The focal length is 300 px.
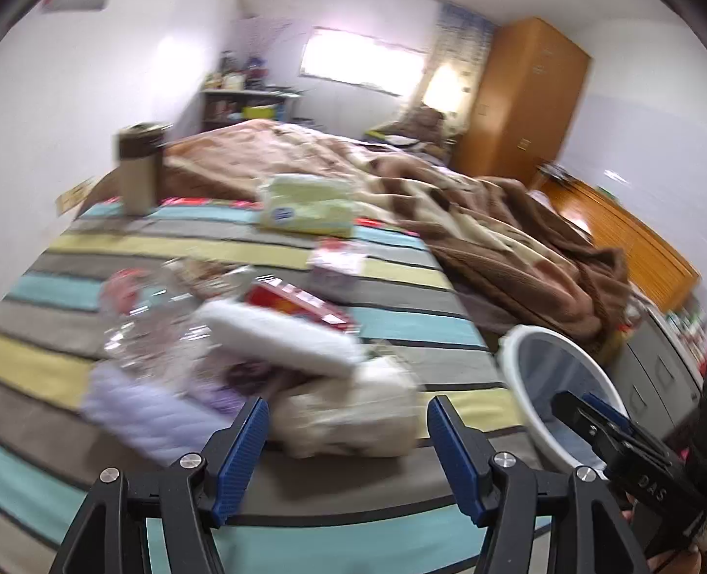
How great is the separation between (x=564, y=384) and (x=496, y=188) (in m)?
0.959

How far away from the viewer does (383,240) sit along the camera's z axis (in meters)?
0.459

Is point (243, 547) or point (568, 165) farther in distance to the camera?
point (568, 165)

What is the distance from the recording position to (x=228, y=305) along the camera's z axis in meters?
0.169

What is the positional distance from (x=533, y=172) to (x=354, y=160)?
154.2cm

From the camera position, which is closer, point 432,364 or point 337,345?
point 337,345

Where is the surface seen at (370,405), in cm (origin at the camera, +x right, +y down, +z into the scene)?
(1.0, 6.7, 16.1)

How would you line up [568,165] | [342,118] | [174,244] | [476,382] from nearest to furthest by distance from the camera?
1. [476,382]
2. [174,244]
3. [568,165]
4. [342,118]

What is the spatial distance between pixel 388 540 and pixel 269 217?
0.378m

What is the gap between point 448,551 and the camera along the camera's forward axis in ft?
0.422

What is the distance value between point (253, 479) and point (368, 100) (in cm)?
282.2

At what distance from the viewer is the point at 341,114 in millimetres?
2383

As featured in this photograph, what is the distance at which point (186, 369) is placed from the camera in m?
0.158

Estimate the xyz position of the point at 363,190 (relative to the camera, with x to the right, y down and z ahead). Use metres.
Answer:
(0.027, -0.260, 0.779)

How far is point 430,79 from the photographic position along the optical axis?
6.793 feet

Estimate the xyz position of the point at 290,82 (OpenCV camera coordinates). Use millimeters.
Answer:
(-542, -1841, 2170)

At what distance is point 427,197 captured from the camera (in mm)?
776

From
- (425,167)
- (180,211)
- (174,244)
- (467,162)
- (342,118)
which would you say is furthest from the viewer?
(342,118)

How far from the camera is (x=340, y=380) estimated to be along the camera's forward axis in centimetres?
16.5

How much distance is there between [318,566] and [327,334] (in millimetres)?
140

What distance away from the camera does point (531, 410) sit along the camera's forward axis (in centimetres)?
23.9

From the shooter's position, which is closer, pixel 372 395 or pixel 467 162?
pixel 372 395

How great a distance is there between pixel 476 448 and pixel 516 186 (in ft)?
4.151
